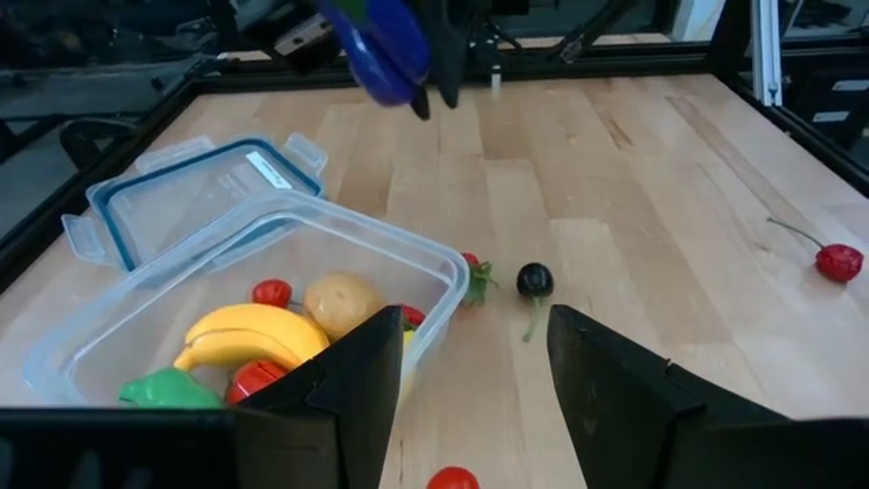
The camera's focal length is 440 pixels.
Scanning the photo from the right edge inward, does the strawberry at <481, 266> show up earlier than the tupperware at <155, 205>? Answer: yes
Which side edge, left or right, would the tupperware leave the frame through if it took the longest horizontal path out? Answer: right
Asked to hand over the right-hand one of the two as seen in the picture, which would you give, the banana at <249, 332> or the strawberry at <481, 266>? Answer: the strawberry
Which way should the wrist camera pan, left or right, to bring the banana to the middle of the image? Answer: left
